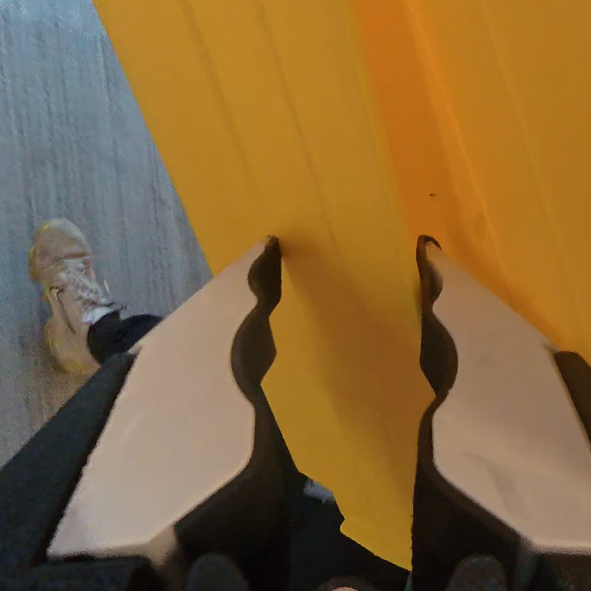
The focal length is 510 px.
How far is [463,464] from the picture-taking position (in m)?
0.071

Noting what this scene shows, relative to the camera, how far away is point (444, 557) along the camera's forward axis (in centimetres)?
7.4

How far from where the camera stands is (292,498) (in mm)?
329

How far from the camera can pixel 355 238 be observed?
129mm

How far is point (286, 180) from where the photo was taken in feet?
0.463

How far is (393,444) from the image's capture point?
16.0 centimetres
